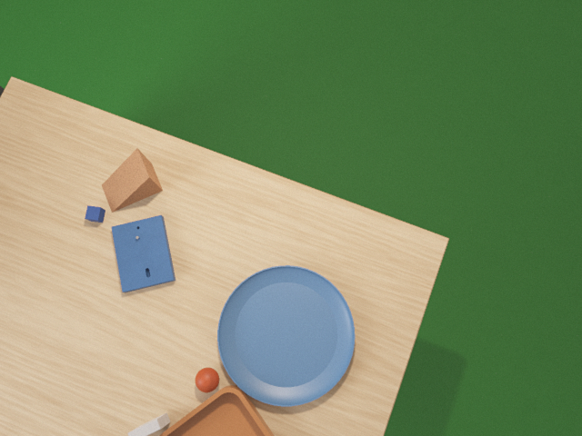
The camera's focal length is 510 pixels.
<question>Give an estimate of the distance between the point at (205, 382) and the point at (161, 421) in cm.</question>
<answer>9 centimeters</answer>
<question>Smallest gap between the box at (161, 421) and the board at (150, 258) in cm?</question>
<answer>21 centimeters</answer>
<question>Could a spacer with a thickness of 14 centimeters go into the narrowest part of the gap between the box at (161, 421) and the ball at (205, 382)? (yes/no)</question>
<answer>No</answer>
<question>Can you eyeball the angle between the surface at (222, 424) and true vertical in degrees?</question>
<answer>90°</answer>
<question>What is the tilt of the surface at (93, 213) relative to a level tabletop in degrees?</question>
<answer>1°</answer>
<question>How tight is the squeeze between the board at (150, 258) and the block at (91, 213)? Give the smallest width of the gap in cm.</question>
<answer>2 centimeters</answer>
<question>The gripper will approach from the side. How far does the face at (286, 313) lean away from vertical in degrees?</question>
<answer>90°</answer>
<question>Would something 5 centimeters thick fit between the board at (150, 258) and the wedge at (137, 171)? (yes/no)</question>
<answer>No</answer>
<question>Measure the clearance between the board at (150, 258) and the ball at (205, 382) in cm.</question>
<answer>16 centimeters</answer>
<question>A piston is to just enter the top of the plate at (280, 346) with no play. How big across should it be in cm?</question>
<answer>23 centimeters</answer>
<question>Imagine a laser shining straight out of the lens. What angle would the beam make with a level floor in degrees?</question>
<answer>78°</answer>
